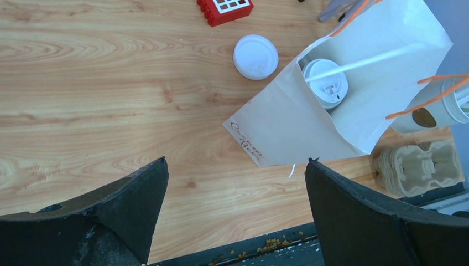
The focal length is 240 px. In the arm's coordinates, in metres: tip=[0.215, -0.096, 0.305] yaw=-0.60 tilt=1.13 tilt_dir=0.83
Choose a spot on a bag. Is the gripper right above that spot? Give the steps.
Bag: pixel (282, 127)
Spot straight below the gripper: (185, 179)
Error right in the image ≈ 0.096 m
Error up in the image ≈ 0.061 m
Image right, in the arm's axes = (cos(yaw), sin(yaw)) = (cos(-0.60), sin(-0.60)) = (0.825, -0.565)
Image up, in the arm's axes = (-sin(yaw), cos(yaw)) = (0.565, 0.825)
Move = error right · image right + error up · image up = 0.096 · (0.825, -0.565) + 0.061 · (0.565, 0.825) = (0.114, -0.004) m
Goal = tip + move = (0.215, -0.096) + (0.114, -0.004) = (0.329, -0.100) m
Distance to move = √(0.114² + (-0.004)²) = 0.114 m
Lined up (within 0.02 m)? 0.114 ≥ 0.02, so no
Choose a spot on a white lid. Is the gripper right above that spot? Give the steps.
White lid: pixel (256, 55)
Spot straight below the gripper: (185, 179)
Error right in the image ≈ 0.123 m
Error up in the image ≈ 0.251 m
Image right, in the arm's axes = (cos(yaw), sin(yaw)) = (cos(-0.60), sin(-0.60)) = (0.825, -0.565)
Image up, in the arm's axes = (-sin(yaw), cos(yaw)) = (0.565, 0.825)
Move = error right · image right + error up · image up = 0.123 · (0.825, -0.565) + 0.251 · (0.565, 0.825) = (0.243, 0.138) m
Goal = tip + move = (0.215, -0.096) + (0.243, 0.138) = (0.458, 0.042) m
Distance to move = √(0.243² + 0.138²) = 0.279 m
Lined up (within 0.02 m)? 0.279 ≥ 0.02, so no
